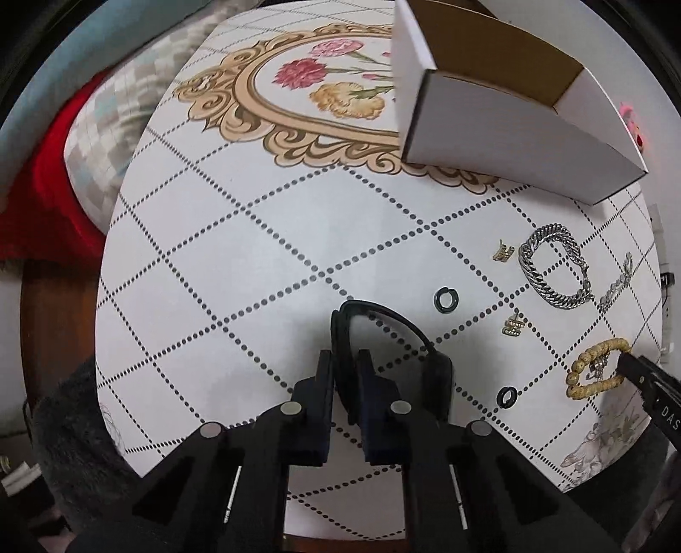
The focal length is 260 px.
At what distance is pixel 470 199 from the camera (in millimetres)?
140

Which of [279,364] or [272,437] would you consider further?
[279,364]

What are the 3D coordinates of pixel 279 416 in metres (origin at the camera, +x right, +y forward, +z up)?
(-0.020, 0.075, -0.041)

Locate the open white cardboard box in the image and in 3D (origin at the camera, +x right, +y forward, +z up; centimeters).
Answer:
(510, 127), at (8.7, 9.4, 8.3)

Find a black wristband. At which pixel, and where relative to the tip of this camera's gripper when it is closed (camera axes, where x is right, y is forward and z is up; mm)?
[382, 323], offset (21, 2, 17)

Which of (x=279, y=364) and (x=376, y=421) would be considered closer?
(x=376, y=421)

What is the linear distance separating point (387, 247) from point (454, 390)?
0.287 ft

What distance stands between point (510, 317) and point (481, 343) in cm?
2.5

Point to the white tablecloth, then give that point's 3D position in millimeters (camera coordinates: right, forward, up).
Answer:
(256, 238), at (-49, 141, 29)

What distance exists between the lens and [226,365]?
0.132 metres

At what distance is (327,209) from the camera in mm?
141

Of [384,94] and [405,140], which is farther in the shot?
[384,94]

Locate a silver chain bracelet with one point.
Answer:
[553,264]

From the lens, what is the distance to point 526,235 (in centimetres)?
13.6

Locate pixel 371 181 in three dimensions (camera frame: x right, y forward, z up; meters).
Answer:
(0.017, 0.143, 0.063)

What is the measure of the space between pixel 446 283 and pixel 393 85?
0.514 ft

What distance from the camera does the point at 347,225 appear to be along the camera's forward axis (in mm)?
140

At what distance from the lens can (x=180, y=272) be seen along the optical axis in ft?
0.458

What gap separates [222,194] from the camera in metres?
0.146

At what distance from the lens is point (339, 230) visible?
0.140 m

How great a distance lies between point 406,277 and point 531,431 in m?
0.137
